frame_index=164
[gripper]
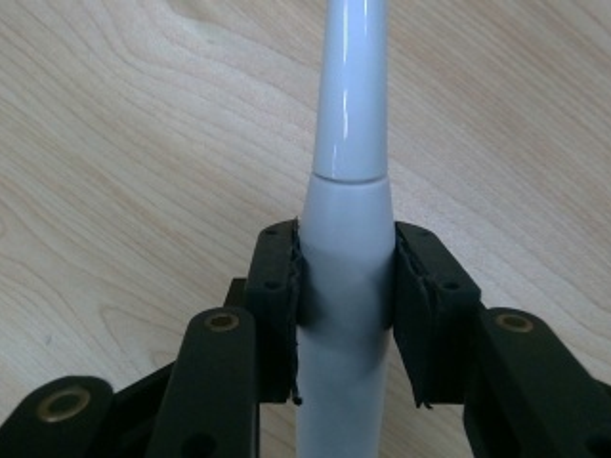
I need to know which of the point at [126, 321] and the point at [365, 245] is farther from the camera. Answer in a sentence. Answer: I think the point at [126, 321].
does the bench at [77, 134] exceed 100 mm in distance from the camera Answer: Yes.
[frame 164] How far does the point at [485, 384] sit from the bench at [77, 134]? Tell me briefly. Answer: Straight line: 177 mm.
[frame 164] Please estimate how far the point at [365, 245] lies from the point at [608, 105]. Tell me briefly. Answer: Estimated: 141 mm.
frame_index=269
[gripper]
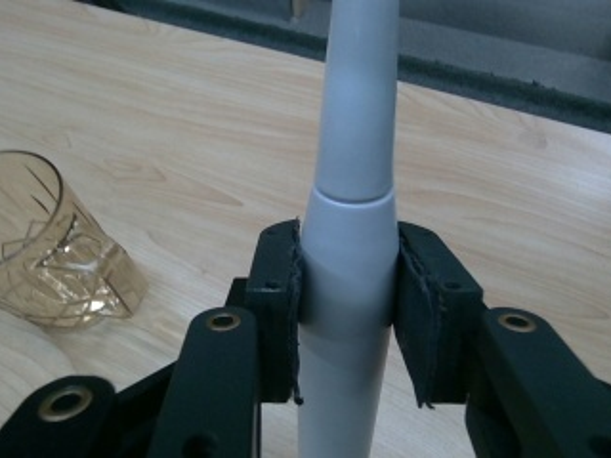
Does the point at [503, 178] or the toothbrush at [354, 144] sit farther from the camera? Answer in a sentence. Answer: The point at [503, 178] is deeper.
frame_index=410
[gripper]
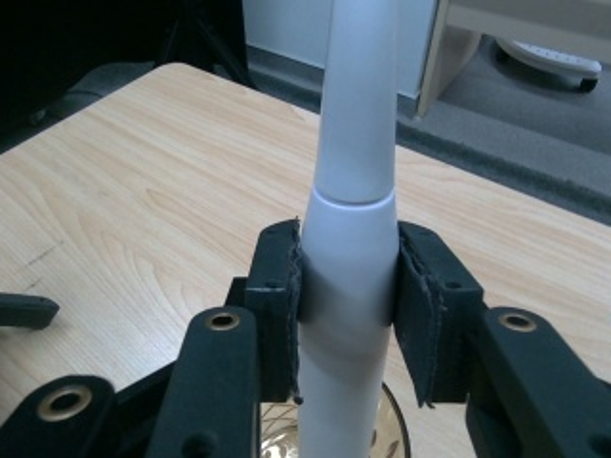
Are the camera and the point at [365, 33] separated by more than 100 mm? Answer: No.
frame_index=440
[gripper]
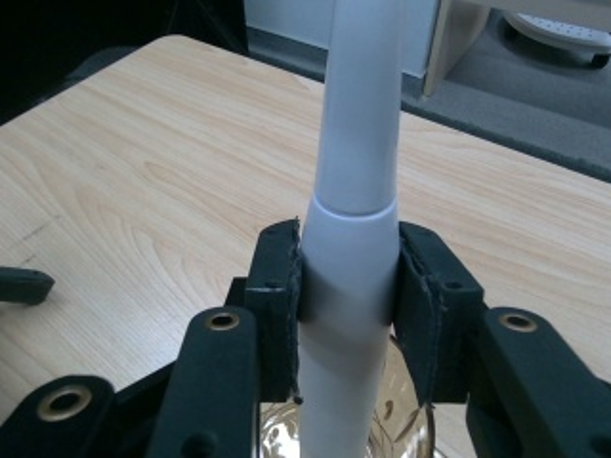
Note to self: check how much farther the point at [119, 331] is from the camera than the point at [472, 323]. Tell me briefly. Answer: About 184 mm.
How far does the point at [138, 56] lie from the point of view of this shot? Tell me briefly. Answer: Roughly 474 mm.
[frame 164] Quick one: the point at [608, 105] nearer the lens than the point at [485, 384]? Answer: No.
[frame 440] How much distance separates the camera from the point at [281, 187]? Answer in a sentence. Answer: I'd estimate 329 mm.
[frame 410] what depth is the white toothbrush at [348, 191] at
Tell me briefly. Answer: 81 mm.
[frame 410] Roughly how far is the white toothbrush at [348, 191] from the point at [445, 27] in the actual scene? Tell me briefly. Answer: Roughly 1362 mm in a straight line.
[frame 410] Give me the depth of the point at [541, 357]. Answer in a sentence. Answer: I'd estimate 61 mm.
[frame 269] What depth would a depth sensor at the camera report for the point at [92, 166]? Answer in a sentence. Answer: It's about 354 mm away.
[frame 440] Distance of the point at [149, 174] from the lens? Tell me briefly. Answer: Roughly 346 mm.
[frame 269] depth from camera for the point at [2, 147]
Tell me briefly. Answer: Maybe 368 mm.
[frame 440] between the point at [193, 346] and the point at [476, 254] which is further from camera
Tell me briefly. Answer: The point at [476, 254].
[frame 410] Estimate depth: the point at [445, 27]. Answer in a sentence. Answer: It's about 1233 mm away.
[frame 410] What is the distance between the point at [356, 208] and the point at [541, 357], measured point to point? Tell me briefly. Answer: Straight line: 40 mm.
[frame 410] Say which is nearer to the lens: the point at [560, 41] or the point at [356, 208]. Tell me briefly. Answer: The point at [356, 208], by the look of it.
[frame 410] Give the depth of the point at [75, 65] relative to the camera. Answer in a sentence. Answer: It's about 1359 mm away.
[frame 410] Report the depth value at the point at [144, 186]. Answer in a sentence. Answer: I'd estimate 375 mm.
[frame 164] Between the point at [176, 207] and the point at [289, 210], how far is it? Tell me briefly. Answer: Roughly 47 mm in a straight line.
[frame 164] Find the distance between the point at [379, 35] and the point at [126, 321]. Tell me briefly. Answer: Estimated: 150 mm.
